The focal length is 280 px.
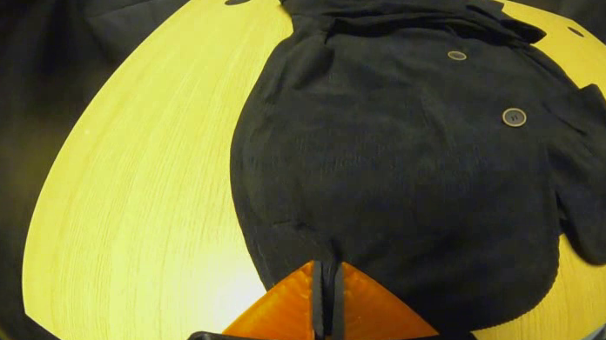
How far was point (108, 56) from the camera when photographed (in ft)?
2.192

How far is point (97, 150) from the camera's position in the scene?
0.698ft

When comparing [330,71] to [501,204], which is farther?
[330,71]

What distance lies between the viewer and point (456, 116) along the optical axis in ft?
0.623

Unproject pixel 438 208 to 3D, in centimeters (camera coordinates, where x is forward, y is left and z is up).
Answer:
(15.0, -8.0, -2.7)

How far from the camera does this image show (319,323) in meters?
0.091

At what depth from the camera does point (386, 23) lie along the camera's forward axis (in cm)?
26.5

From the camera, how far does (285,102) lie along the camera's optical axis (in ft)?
0.707

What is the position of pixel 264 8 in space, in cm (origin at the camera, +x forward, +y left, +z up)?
(36.9, 7.0, 29.1)

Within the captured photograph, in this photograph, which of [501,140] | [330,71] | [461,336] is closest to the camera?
[461,336]

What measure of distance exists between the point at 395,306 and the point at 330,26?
0.305m

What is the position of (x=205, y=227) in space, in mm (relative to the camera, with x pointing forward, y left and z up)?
(166, 63, -42)

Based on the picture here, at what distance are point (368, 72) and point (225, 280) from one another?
22.0cm

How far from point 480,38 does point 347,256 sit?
33.4 centimetres

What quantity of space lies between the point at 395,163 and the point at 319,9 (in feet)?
0.800

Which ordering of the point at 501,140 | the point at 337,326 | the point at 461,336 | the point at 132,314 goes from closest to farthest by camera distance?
the point at 461,336 < the point at 337,326 < the point at 132,314 < the point at 501,140

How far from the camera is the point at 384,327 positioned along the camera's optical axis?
8.4cm

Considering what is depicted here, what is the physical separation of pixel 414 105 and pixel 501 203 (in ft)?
0.363

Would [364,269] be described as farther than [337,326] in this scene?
Yes

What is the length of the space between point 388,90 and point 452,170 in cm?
10.0

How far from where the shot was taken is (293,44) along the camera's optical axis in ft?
0.867

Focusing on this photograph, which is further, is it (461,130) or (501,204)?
(461,130)

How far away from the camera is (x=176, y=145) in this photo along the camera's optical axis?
20.8 cm
